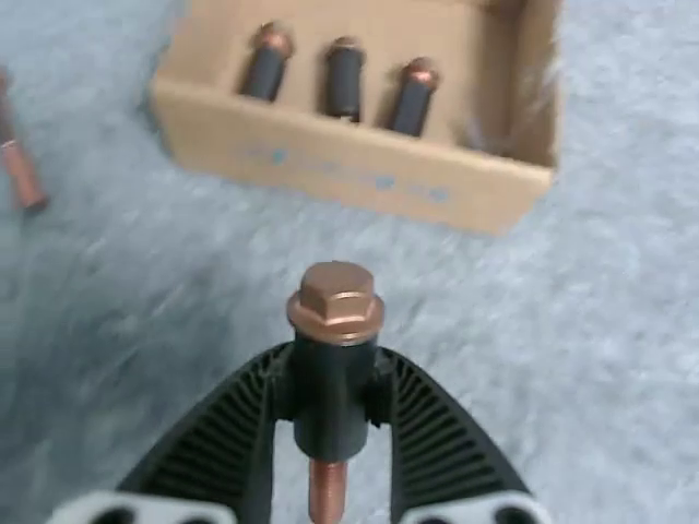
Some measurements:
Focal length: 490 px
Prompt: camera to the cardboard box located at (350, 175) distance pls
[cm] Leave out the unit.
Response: 20.3

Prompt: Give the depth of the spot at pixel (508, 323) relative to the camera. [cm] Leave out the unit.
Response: 21.6

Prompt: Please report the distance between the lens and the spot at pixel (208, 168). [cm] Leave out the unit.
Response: 21.7

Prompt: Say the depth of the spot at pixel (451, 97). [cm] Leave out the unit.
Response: 26.5

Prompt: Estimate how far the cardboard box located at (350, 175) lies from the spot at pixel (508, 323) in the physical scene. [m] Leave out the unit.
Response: 0.094

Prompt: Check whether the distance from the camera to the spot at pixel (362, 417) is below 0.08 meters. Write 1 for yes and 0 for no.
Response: 0

